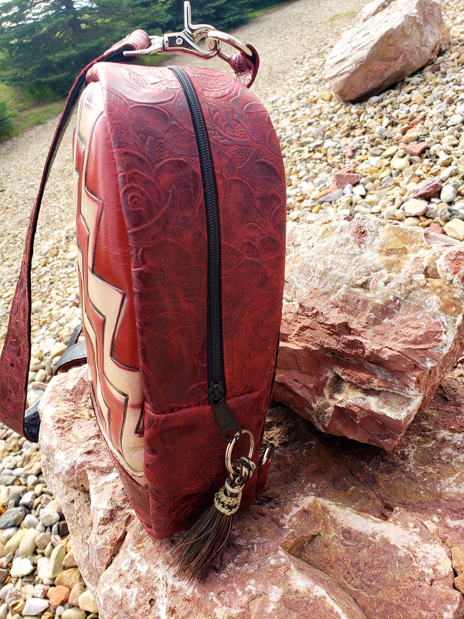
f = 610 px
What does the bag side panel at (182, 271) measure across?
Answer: 9.2 centimeters
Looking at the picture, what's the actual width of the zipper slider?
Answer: 1.1 centimeters
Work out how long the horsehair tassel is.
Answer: 11.2 centimeters
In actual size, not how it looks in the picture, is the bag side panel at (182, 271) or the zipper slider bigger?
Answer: the bag side panel
